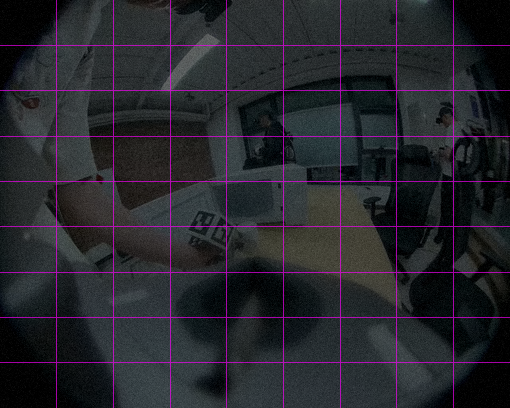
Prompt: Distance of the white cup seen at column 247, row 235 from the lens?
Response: 37.9 cm

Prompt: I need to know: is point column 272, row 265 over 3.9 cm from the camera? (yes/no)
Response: Yes

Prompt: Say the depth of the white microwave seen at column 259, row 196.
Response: 79.6 cm

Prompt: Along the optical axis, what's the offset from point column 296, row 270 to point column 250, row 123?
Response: 259.4 cm

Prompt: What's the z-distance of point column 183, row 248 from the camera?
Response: 21.3 cm

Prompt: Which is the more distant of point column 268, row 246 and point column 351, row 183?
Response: Point column 351, row 183

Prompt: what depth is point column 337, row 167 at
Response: 216.6 cm

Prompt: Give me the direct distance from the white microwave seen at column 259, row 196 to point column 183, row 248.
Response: 62.1 cm

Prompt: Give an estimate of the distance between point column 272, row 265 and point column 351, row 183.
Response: 286.0 cm

